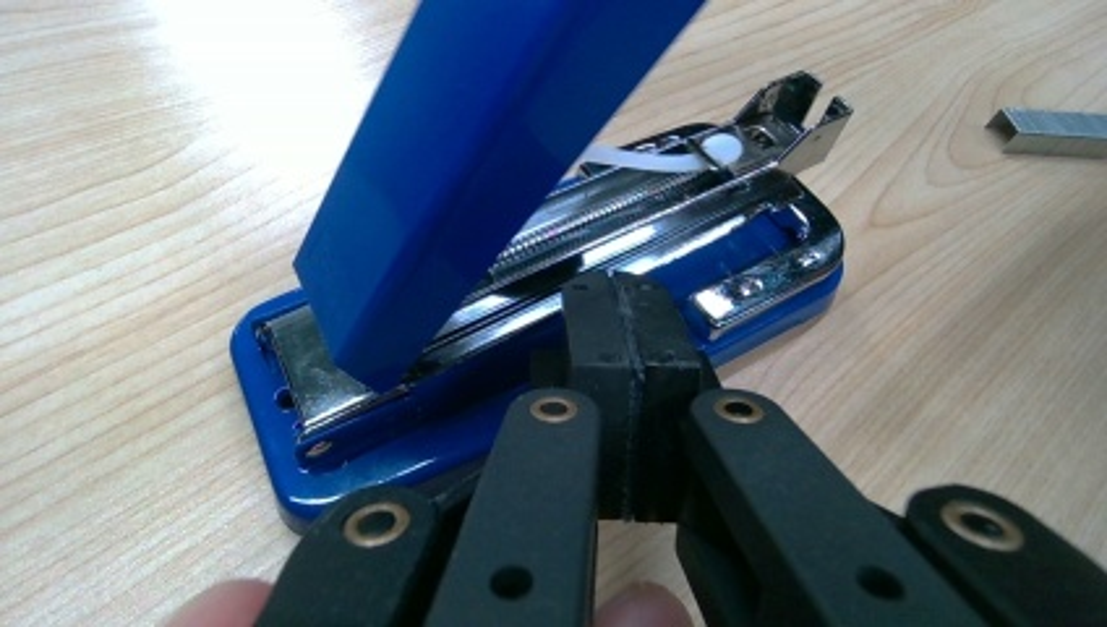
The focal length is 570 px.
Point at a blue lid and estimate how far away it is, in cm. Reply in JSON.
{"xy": [513, 74], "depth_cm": 5.9}
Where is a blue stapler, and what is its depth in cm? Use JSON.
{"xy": [382, 356], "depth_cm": 8.5}
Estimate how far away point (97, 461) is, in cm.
10.5
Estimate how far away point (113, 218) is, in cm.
13.6
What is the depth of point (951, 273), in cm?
14.8
